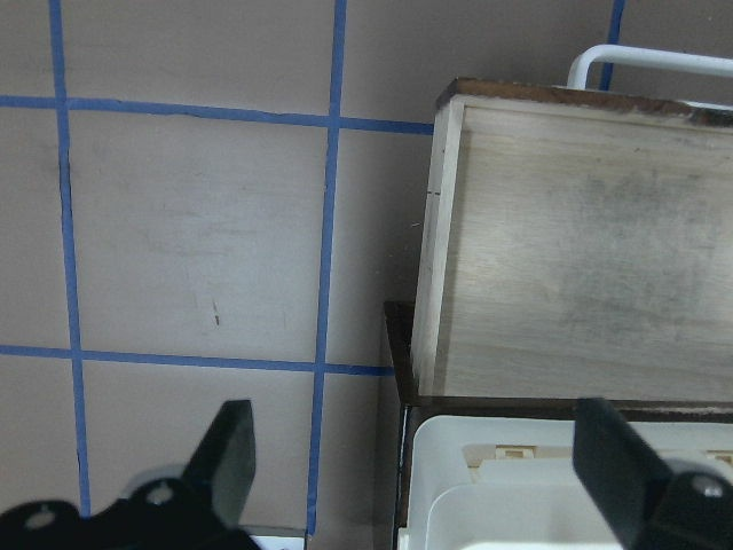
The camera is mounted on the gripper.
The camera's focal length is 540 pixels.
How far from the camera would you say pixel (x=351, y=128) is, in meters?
0.482 m
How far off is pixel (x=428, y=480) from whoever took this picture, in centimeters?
27.8 cm
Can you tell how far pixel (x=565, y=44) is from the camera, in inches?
18.5 in
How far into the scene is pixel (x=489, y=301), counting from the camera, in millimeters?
389 mm
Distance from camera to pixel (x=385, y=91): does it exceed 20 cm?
yes
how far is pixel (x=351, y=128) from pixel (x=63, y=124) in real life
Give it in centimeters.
25.5 cm
